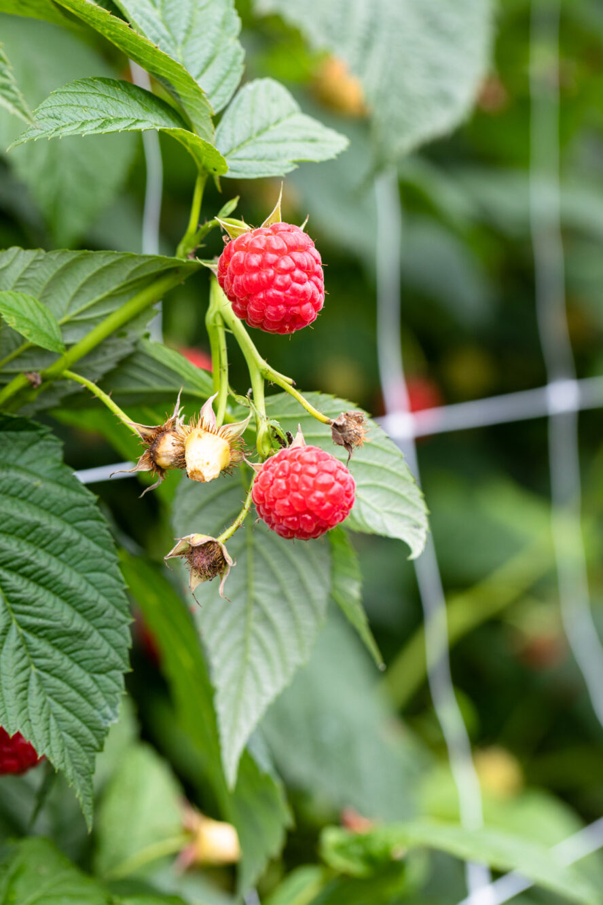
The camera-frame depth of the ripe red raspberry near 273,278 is 22.7 centimetres.
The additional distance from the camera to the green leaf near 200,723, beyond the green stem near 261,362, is 7.6 centimetres.
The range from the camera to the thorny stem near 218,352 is 24.6 centimetres.
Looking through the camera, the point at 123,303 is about 26.0 centimetres away.
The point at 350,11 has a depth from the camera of 42.8 centimetres.
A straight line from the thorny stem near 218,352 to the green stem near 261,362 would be 0.9 centimetres long.
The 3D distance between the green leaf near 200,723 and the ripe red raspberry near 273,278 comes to 13.6 centimetres.
